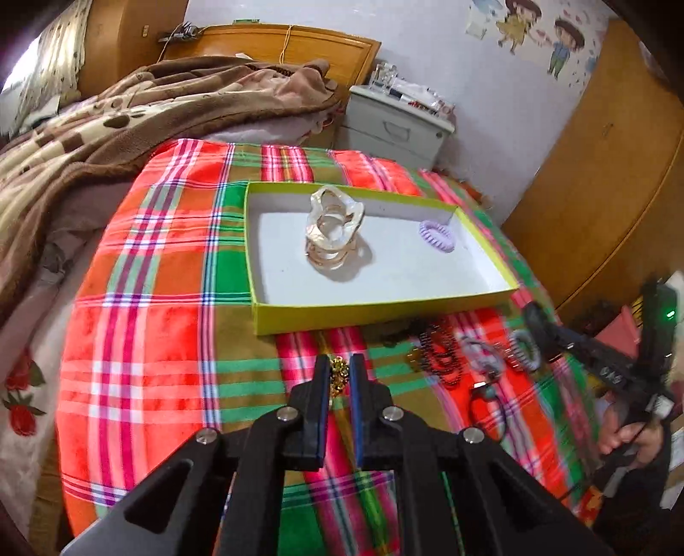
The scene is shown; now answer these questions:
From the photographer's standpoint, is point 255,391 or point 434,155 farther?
point 434,155

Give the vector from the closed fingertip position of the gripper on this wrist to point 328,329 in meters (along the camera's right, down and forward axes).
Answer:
(-0.007, -0.009, 0.065)

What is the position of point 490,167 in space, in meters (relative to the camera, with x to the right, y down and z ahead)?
(0.834, -0.698, 1.152)

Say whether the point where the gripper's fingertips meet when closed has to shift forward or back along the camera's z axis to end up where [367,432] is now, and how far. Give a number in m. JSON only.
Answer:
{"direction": "back", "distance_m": 0.059}

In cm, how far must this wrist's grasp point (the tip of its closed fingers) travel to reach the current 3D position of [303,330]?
5.8

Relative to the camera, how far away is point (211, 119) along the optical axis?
1.360ft

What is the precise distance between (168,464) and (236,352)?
116mm

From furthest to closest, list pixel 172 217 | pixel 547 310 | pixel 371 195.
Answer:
pixel 547 310, pixel 371 195, pixel 172 217

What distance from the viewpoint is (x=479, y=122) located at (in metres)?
1.012

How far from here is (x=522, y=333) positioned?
254mm

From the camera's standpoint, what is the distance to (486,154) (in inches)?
43.85

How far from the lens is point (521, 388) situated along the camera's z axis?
0.209m

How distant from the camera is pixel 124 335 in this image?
0.137 metres

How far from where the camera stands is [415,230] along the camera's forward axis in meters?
0.314

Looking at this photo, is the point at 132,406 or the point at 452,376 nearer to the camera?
the point at 132,406

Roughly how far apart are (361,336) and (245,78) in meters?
1.114

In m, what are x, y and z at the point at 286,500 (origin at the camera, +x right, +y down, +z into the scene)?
(-0.029, 0.116, 0.112)

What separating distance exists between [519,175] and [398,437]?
5.297 ft

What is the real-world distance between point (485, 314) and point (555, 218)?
1062 mm

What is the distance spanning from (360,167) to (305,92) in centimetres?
57.2

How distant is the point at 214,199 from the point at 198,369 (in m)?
0.191

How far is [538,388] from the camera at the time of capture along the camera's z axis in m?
0.216

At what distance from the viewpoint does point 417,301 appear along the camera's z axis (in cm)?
19.1

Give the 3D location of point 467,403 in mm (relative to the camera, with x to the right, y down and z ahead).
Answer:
(105, 89, 181)

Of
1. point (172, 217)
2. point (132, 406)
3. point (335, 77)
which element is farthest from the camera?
point (335, 77)

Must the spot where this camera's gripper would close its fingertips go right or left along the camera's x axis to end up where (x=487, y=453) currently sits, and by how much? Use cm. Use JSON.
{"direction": "right", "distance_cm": 4.1}

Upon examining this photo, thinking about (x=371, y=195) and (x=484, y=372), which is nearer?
(x=484, y=372)
